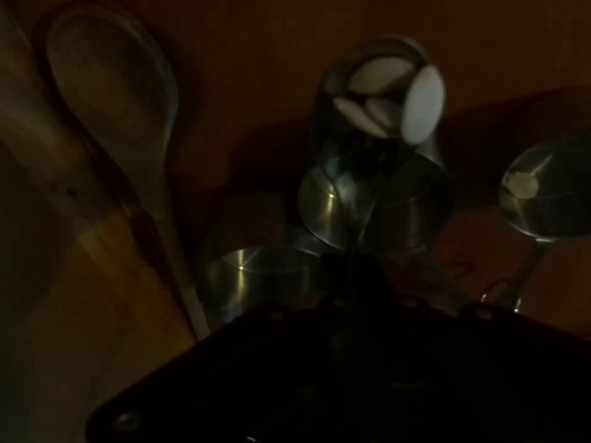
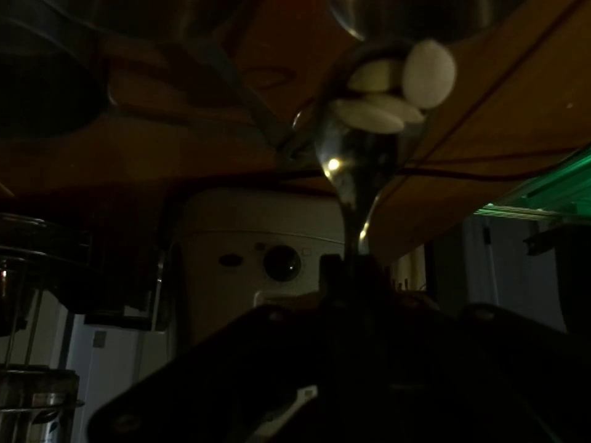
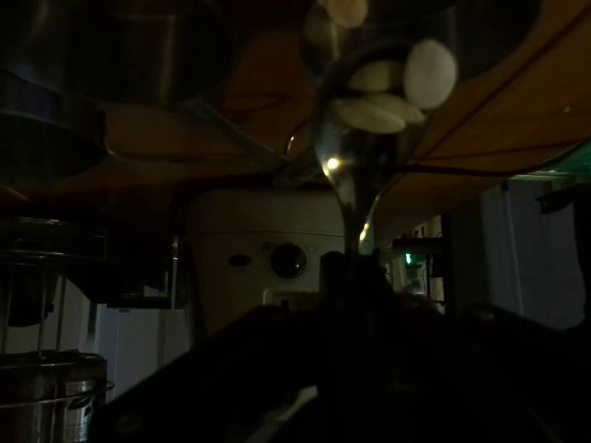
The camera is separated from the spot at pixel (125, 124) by 238 millimeters.
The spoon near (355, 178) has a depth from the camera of 141 millimeters.
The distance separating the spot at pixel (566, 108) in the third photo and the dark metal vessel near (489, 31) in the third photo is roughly 122 millimeters.
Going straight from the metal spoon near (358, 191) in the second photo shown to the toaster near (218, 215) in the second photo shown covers 185 millimeters.
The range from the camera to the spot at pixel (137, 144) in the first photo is 224 millimeters.
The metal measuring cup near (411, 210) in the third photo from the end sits 226 millimeters from the camera.
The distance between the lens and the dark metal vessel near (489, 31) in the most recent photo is 127 millimeters.
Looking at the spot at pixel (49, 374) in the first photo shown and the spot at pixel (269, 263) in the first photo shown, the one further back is the spot at pixel (269, 263) in the first photo shown.
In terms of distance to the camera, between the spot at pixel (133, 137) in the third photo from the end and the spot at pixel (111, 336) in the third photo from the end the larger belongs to the spot at pixel (111, 336) in the third photo from the end.
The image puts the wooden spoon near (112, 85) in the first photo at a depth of 199 millimeters.
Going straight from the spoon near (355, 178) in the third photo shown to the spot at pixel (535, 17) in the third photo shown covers 61 millimeters.
